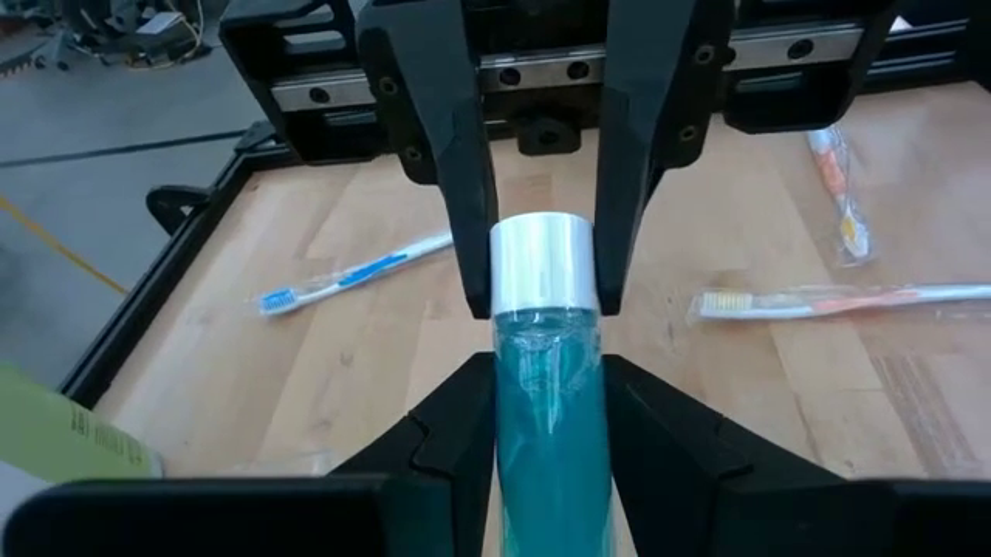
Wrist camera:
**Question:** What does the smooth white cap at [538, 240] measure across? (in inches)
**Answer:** 0.8

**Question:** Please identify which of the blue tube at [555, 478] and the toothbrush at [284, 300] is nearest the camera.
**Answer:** blue tube

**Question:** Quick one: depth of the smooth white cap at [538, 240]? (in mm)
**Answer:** 98

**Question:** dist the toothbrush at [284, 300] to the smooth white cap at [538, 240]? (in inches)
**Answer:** 13.8

